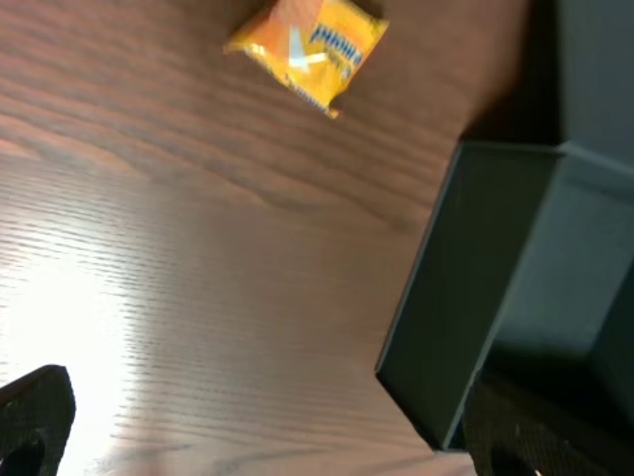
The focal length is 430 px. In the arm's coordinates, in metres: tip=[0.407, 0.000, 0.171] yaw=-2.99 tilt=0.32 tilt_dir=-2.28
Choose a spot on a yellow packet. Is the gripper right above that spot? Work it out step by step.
Yellow packet: pixel (313, 58)
Spot straight below the gripper: (193, 223)
Error right in the image ≈ 0.063 m
Error up in the image ≈ 0.093 m
Image right, in the arm's axes = (cos(yaw), sin(yaw)) = (cos(-2.99), sin(-2.99)) = (-0.989, -0.151)
Image up, in the arm's axes = (-sin(yaw), cos(yaw)) = (0.151, -0.989)
Move = error right * image right + error up * image up = 0.063 * (-0.989, -0.151) + 0.093 * (0.151, -0.989) = (-0.048, -0.101) m
Goal = tip + move = (0.407, 0.000) + (-0.048, -0.101) = (0.359, -0.101) m
Length of the move = sqrt((-0.048)^2 + (-0.101)^2) = 0.112 m
Lined up (within 0.02 m)? 0.112 >= 0.02, so no
